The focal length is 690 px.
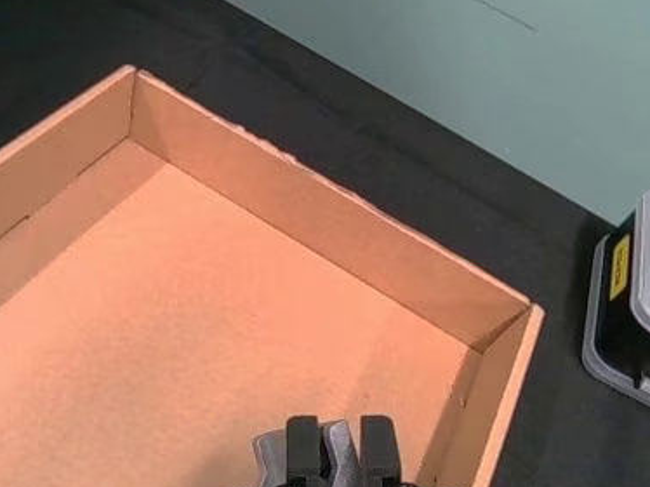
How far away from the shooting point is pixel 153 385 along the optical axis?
244 millimetres

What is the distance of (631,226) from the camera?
1.105 ft

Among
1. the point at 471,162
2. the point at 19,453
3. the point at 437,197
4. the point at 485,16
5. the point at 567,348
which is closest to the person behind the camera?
the point at 19,453

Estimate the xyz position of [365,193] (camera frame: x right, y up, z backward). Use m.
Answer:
(0.020, 0.025, -0.343)

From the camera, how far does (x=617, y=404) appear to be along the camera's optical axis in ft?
1.019

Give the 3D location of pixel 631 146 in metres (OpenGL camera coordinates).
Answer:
(0.283, 0.090, -0.644)

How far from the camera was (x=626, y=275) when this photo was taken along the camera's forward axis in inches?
12.34

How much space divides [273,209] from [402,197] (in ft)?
0.257

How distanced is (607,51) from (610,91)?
3.8 cm

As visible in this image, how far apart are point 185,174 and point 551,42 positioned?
0.433 m

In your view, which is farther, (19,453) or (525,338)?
(525,338)

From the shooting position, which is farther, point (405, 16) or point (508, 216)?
point (405, 16)

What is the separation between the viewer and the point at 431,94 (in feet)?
2.324

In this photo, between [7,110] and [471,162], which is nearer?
[7,110]

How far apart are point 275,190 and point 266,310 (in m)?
0.052

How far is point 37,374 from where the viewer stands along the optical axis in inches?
9.16

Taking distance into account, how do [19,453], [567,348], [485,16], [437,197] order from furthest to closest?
[485,16] → [437,197] → [567,348] → [19,453]

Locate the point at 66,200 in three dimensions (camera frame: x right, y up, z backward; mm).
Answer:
(-109, 18, -282)

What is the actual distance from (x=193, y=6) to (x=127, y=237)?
0.180 m

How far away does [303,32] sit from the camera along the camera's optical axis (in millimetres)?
735

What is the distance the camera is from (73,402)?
0.231m

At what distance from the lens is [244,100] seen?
1.176 ft

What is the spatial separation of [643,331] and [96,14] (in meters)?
0.313
